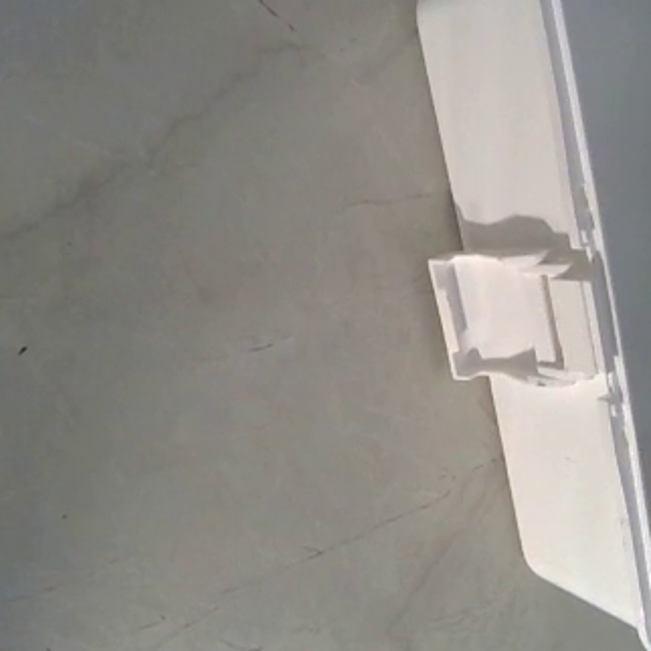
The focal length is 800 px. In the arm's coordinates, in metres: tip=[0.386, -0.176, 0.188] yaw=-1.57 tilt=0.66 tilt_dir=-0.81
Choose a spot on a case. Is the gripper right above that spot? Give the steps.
Case: at (559, 350)
Spot straight below the gripper: (19, 421)
Offset right in the image ≈ 0.160 m
Offset up in the image ≈ 0.018 m
Image right, in the arm's axes = (cos(yaw), sin(yaw)) = (cos(-1.57), sin(-1.57)) = (0.001, -1.000)
Image up, in the arm's axes = (-sin(yaw), cos(yaw)) = (1.000, 0.001)
Move = offset right × image right + offset up × image up = 0.160 × (0.001, -1.000) + 0.018 × (1.000, 0.001) = (0.018, -0.160) m
Goal = tip + move = (0.386, -0.176) + (0.018, -0.160) = (0.404, -0.336) m
Length of the move = √(0.018² + (-0.160)²) = 0.161 m
Lined up (within 0.02 m)? 0.161 ≥ 0.02, so no
